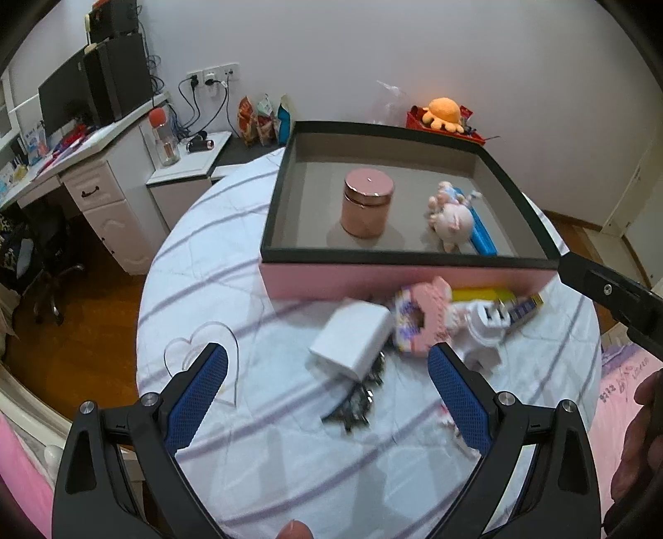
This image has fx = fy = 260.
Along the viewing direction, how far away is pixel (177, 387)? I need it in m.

The camera is 0.072 metres from pixel (177, 387).

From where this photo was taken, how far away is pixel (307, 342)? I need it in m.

The depth is 0.186 metres.

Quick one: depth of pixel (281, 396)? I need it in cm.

It's roughly 16.0 centimetres from the lens.

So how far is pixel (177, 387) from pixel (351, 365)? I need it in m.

Around 0.105 metres.

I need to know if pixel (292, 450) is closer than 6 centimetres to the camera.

No.

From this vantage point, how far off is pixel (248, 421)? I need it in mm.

148 millimetres.

